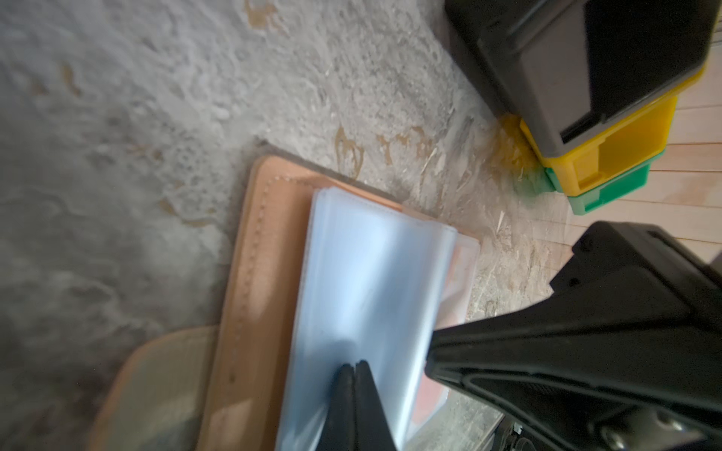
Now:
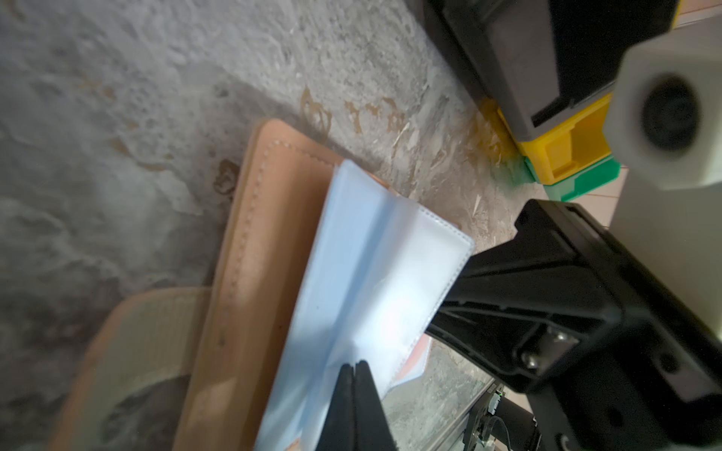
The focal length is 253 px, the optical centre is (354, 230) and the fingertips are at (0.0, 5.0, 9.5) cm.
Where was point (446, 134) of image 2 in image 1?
[471, 154]
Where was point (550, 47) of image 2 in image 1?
[584, 66]
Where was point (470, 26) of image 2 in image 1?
[505, 54]
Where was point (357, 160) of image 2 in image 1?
[387, 190]
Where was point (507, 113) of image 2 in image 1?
[535, 131]
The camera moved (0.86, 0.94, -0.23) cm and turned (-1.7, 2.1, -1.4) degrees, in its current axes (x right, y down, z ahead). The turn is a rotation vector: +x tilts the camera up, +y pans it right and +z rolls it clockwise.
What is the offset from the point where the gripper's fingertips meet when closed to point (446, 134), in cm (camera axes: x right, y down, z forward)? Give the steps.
Match in image 1: (471, 154)
Lens distortion: small
Without the rotation = (471, 154) rotated by (1.7, -2.1, 1.4) degrees = (463, 150)
Parallax in x = 463 − 446 = 17 px
Pixels from centre = 463 − 354 = 109 px
Depth = (focal length × move right − pixels from centre × move ahead) / parallax = (253 × 0.86 − 109 × (-0.23)) / 17 = (217.58 − (-25.07)) / 17 = 242.65 / 17 = 14.3 cm
Right of the camera ≈ 5.2 cm
Down from the camera ≈ -5.1 cm
Offset = (right, down, depth) − fingertips = (5.2, -5.1, 14.3) − (0.0, 5.0, 9.5) = (5.2, -10.1, 4.8) cm
Between the fingers? no
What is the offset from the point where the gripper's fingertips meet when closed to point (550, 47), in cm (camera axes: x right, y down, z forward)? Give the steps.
Match in image 1: (584, 66)
Lens distortion: small
Without the rotation = (584, 66) rotated by (1.7, -2.1, 1.4) degrees = (576, 66)
Parallax in x = 576 − 550 = 26 px
Pixels from centre = 576 − 354 = 222 px
Depth = (focal length × move right − pixels from centre × move ahead) / parallax = (253 × 0.86 − 222 × (-0.23)) / 26 = (217.58 − (-51.06)) / 26 = 268.64 / 26 = 10.3 cm
Right of the camera ≈ 8.0 cm
Down from the camera ≈ -7.0 cm
Offset = (right, down, depth) − fingertips = (8.0, -7.0, 10.3) − (0.0, 5.0, 9.5) = (8.0, -12.0, 0.8) cm
Between the fingers? no
